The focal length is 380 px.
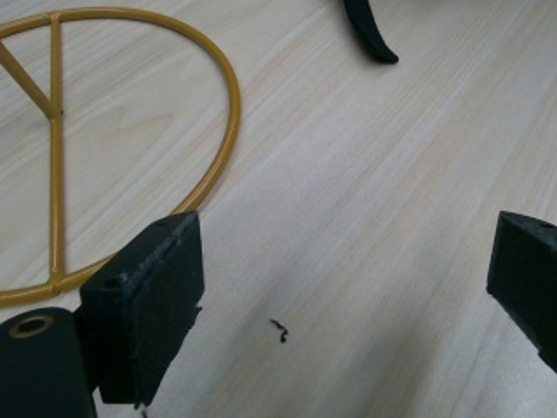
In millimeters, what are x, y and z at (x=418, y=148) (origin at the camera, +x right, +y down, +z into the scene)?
(60, -25, 155)

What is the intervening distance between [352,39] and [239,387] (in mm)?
169

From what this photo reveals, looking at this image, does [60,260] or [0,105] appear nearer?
[60,260]

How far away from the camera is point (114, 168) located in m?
0.161

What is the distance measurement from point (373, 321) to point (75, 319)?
88 mm

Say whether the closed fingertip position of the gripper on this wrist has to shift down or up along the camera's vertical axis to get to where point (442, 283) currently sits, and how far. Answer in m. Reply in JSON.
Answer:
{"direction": "down", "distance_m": 0.018}

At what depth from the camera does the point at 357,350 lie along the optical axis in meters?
0.118

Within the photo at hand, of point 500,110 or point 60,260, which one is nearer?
point 60,260

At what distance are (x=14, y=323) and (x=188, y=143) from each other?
0.360ft

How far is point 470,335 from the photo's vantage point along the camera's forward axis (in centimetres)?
11.7

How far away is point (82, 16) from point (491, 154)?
21.9 centimetres

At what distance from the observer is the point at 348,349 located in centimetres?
11.9

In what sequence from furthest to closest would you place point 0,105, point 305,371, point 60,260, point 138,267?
point 0,105 → point 60,260 → point 305,371 → point 138,267

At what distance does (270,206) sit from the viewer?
147 mm

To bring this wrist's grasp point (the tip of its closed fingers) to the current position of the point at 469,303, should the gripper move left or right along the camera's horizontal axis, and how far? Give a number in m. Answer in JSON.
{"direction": "right", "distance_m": 0.044}

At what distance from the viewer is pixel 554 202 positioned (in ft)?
0.453

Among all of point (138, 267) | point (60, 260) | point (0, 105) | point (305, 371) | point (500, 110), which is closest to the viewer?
point (138, 267)

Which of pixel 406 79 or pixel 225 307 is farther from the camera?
pixel 406 79

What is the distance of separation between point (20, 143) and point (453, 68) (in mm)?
200

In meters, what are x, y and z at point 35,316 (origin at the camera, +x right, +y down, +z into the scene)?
(-0.040, 0.018, 0.066)

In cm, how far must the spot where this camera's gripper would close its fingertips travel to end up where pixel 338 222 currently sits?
3.0

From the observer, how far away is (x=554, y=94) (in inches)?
6.53

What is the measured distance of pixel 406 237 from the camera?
0.136m

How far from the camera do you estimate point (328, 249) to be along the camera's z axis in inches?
5.36

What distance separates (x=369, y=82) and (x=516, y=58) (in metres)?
0.078

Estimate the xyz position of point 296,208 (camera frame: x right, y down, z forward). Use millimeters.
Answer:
(7, 0, 146)

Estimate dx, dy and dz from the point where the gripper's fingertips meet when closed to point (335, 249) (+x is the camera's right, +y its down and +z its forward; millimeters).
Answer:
(0, 7, 24)
